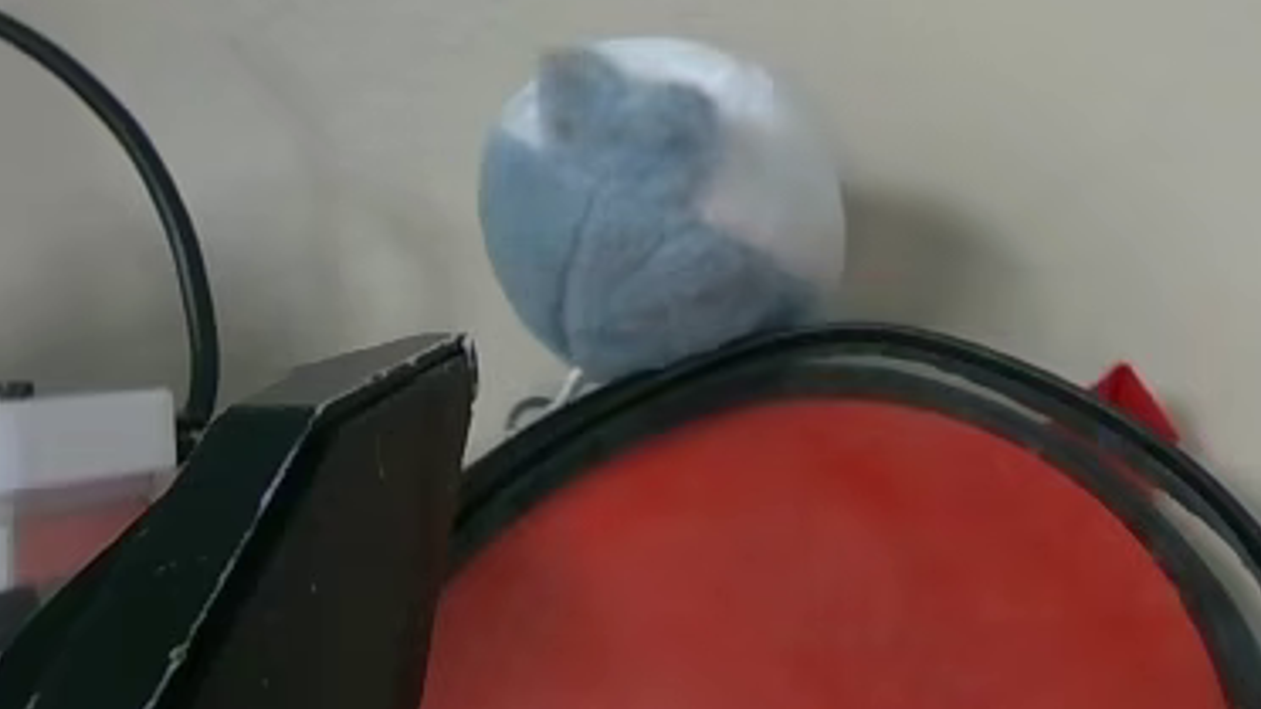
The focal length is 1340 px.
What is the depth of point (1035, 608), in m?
0.238
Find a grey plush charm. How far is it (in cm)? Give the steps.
Pixel: (662, 218)
Opposite edges: (486, 247), (823, 141)
Span in the image = sqrt((823 - 486)^2 + (247 - 141)^2) = 353 px
Physical span ≈ 7.2 cm
Depth = focal length * physical span / span in the image = 1340 * 7.2 / 353 = 27.3 cm
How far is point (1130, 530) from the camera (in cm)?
24.3
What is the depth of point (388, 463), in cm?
8.3
